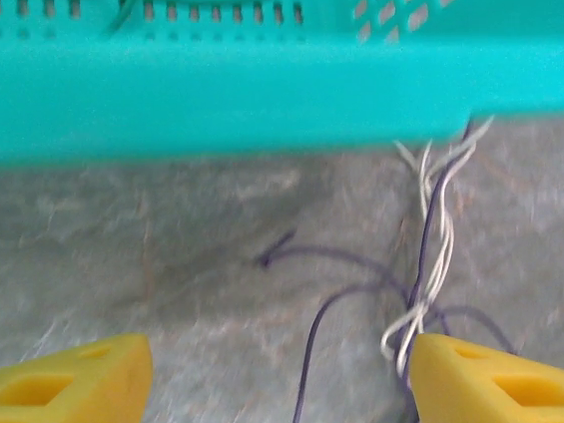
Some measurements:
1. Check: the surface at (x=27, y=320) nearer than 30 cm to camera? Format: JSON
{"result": true}
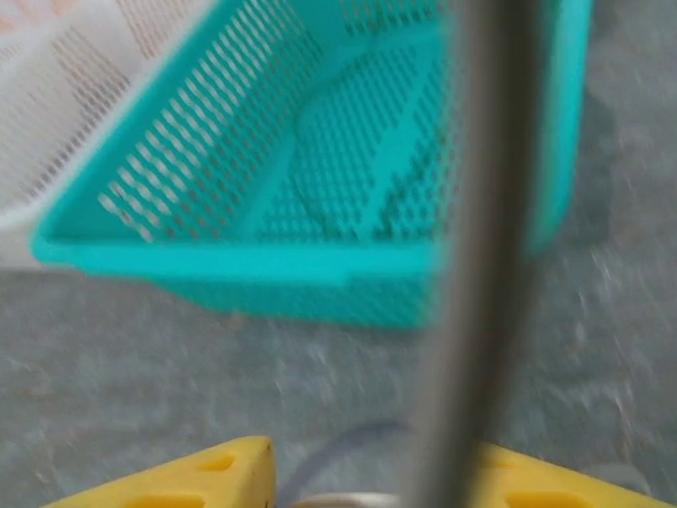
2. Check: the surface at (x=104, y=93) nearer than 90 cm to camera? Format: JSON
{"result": true}
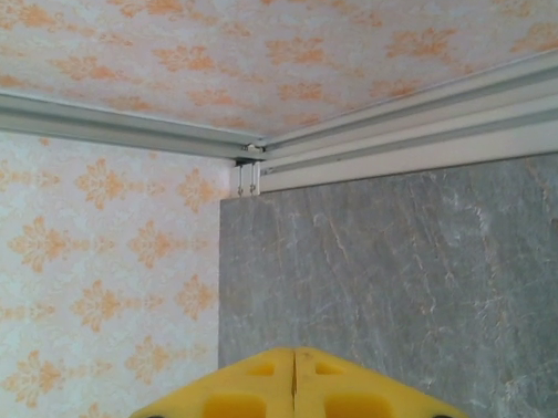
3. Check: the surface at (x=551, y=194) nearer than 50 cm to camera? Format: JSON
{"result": true}
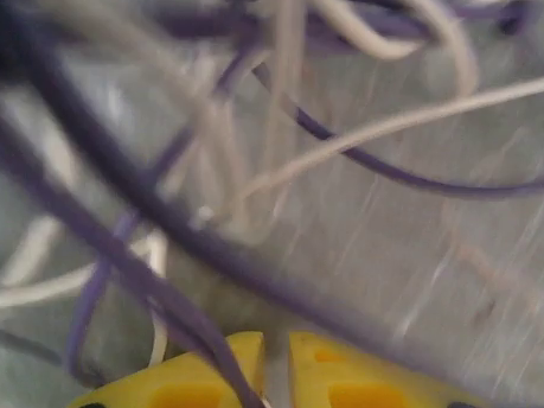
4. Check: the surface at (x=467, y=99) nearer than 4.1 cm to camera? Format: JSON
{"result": false}
